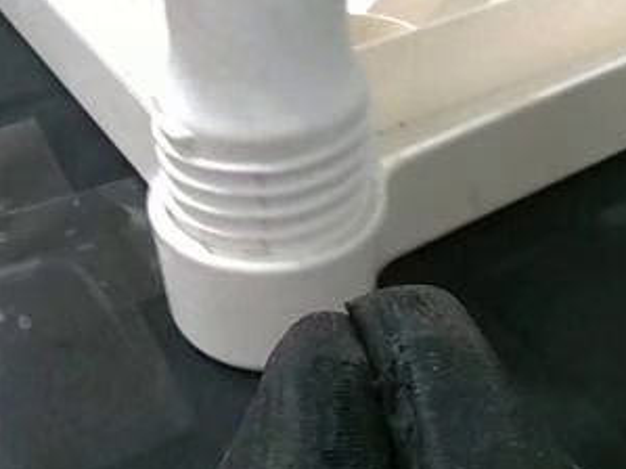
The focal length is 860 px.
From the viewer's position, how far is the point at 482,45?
0.218 metres

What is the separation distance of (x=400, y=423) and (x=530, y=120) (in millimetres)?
157

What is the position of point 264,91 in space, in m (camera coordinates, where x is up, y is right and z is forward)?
(0.026, -0.009, 0.155)

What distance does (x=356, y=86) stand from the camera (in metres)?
0.164

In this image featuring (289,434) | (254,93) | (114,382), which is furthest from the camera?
(114,382)

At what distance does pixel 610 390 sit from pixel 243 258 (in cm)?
9.0

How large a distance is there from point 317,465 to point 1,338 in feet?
0.548

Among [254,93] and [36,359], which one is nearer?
[254,93]

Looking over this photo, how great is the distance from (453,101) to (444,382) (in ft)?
0.532

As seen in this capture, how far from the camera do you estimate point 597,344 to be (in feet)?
0.667

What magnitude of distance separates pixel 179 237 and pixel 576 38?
0.427 ft

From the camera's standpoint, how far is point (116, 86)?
24.6 cm

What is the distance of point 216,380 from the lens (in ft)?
0.654

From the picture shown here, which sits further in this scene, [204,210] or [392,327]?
[204,210]

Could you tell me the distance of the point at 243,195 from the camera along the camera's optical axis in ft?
0.537

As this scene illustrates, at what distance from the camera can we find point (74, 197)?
0.838 feet

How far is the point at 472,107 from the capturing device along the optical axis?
225mm

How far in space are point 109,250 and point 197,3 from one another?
105mm

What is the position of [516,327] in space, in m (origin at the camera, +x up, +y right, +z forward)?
(-0.023, 0.049, 0.206)

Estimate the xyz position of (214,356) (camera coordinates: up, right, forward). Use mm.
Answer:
(-28, -22, 193)

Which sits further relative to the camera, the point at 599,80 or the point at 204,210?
the point at 599,80

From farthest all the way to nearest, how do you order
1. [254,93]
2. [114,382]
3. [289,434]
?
[114,382] → [254,93] → [289,434]

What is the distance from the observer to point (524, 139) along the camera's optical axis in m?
0.216
